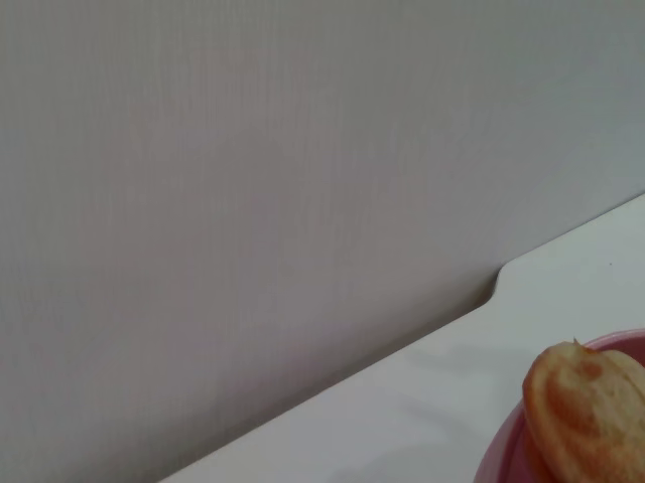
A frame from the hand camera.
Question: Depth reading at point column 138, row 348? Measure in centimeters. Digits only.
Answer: 29.8

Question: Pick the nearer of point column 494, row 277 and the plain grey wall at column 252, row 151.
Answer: plain grey wall at column 252, row 151

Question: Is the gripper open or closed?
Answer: Can't tell; no gripper is visible

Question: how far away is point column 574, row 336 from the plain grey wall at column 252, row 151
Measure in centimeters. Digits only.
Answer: 28.8

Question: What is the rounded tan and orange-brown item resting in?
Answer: A pink bowl or dish

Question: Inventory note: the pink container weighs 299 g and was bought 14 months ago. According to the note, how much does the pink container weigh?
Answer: The pink container weighs 299 g.

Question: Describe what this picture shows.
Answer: A rounded tan and orange-brown item sits in a pink container on a white surface, in front of a plain grey wall or panel.

